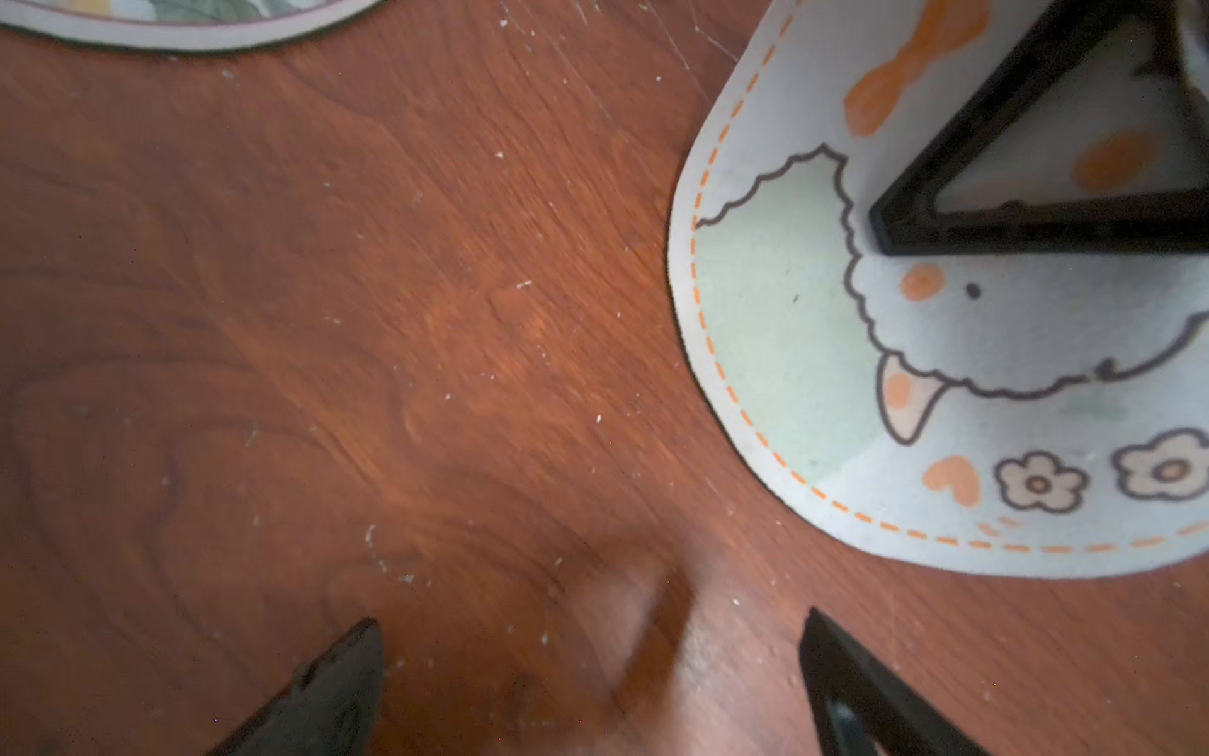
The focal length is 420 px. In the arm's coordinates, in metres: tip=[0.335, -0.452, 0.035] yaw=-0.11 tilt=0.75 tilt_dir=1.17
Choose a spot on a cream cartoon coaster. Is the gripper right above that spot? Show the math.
Cream cartoon coaster: pixel (967, 407)
Going straight down, the gripper lands at: (581, 610)
Gap right in the picture: about 0.093 m
Gap up in the picture: about 0.047 m
Picture right, in the arm's axes = (cos(yaw), sin(yaw)) = (cos(-0.11), sin(-0.11)) = (0.994, -0.110)
Picture up, in the arm's axes = (-sin(yaw), cos(yaw)) = (0.110, 0.994)
Move = gap right * picture right + gap up * picture up = 0.093 * (0.994, -0.110) + 0.047 * (0.110, 0.994) = (0.098, 0.036) m
New position = tip + move = (0.335, -0.452) + (0.098, 0.036) = (0.433, -0.416) m
Length of the move = sqrt(0.098^2 + 0.036^2) = 0.104 m
Lined up (within 0.02 m)? 0.104 >= 0.02, so no
